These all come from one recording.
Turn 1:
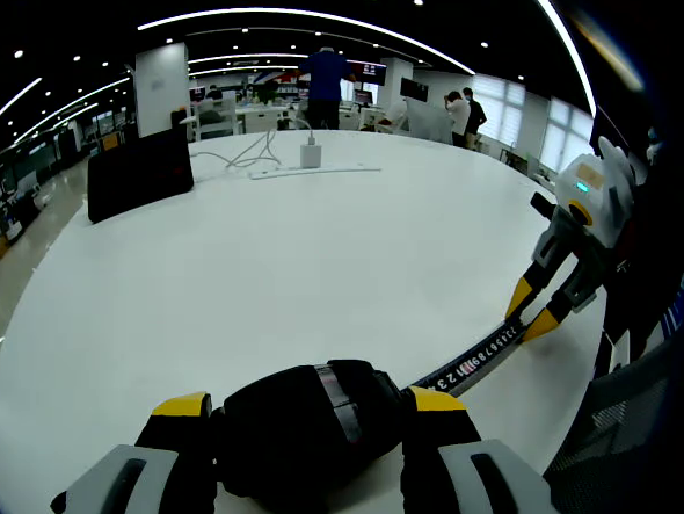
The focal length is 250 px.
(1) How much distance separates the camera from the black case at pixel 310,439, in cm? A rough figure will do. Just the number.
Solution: 6
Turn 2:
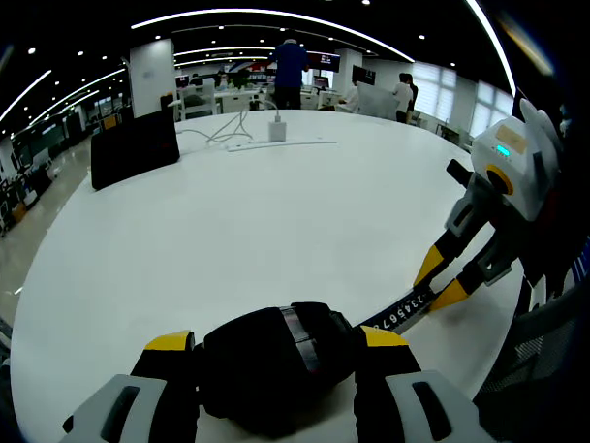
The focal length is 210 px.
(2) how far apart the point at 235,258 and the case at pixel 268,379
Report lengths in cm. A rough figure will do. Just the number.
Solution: 15
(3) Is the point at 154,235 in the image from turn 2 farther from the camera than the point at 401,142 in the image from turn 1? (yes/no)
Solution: No
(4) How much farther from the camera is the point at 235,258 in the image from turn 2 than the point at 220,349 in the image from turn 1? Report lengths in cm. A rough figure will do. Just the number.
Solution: 4
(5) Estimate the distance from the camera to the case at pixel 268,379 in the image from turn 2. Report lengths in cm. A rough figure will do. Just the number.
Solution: 6
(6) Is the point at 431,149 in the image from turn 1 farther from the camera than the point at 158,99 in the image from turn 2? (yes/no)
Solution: No
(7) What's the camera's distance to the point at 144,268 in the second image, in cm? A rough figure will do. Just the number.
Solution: 17
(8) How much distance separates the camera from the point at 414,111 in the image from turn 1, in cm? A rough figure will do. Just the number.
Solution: 144
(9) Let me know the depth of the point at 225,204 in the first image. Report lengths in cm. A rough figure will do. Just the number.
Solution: 34
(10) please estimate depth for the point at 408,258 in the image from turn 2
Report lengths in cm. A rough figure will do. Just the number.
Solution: 22
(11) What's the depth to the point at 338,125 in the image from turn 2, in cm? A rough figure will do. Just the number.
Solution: 75
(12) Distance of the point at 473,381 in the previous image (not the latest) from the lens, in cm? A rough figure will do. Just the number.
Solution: 16
